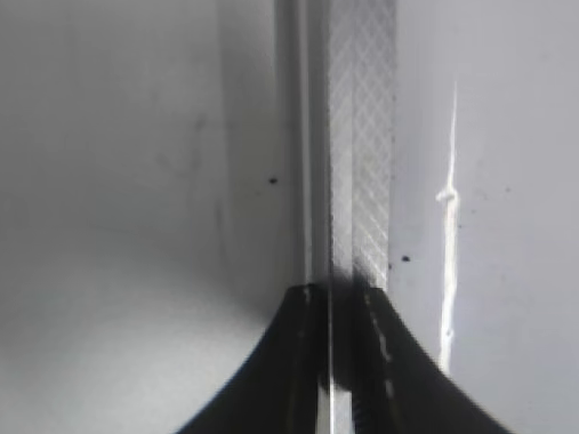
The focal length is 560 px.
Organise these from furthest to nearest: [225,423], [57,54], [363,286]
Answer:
[363,286] > [57,54] > [225,423]

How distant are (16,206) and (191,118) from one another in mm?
34

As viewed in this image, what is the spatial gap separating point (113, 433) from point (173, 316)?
28mm

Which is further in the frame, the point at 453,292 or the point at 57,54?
the point at 453,292

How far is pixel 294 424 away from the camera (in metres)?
0.074

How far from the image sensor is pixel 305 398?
0.274 feet

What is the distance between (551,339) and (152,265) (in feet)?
0.336

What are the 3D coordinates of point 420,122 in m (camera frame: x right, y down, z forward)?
(0.027, -0.020, 0.115)

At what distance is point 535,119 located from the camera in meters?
0.121

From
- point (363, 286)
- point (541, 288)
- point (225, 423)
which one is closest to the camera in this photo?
point (225, 423)

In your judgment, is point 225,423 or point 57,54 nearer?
point 225,423

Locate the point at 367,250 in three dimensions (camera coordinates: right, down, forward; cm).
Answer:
(1.6, 0.7, 11.4)

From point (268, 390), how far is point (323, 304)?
0.037 m

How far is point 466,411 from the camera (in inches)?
2.94

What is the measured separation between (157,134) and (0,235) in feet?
0.106

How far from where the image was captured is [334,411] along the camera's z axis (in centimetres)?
12.4

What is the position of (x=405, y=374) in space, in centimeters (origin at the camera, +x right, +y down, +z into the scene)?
(1.7, 2.3, 8.4)

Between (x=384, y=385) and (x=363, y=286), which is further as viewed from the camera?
(x=363, y=286)

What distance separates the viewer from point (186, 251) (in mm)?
112

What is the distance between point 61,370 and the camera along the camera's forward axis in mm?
114

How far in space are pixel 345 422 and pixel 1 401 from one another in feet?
0.226

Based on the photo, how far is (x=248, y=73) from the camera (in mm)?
104

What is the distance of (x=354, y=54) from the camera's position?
101 mm
